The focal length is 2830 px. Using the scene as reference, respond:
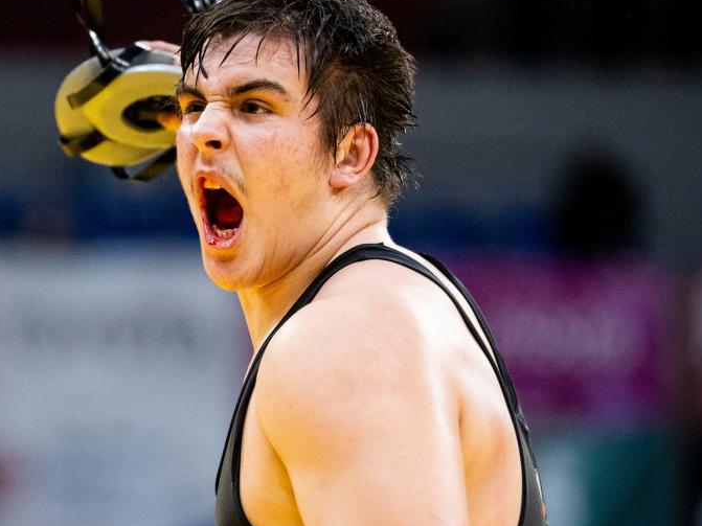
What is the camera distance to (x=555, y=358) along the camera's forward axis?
14894mm

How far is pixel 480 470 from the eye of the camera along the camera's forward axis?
3982 mm

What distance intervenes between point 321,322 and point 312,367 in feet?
0.44

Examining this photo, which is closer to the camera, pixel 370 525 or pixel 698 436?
pixel 370 525

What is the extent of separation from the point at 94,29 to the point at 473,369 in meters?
2.24

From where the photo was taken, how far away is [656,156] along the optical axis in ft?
70.2

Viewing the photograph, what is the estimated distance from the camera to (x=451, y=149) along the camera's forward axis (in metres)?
21.2

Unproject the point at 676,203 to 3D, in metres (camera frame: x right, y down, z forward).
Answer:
(2.48, -0.45, 21.49)

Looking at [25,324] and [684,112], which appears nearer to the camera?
[25,324]

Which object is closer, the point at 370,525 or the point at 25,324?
the point at 370,525

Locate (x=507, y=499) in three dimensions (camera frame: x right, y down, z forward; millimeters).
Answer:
(229, 345, 4122)

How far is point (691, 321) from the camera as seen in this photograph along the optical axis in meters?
15.1

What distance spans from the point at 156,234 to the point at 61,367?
4228mm

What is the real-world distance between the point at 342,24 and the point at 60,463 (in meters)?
9.95

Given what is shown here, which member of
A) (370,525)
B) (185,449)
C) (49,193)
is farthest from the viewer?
(49,193)

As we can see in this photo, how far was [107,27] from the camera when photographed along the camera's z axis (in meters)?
19.6

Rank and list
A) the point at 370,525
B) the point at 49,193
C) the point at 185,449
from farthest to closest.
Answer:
the point at 49,193 > the point at 185,449 > the point at 370,525

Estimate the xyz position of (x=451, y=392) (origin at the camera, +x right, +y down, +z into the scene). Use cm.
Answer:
(13, 17, 380)

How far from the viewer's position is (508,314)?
49.1 feet

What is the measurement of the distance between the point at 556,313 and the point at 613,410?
23.8 inches

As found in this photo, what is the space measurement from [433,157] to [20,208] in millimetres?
3681

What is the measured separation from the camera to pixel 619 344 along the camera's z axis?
14914 mm

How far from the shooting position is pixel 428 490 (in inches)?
139
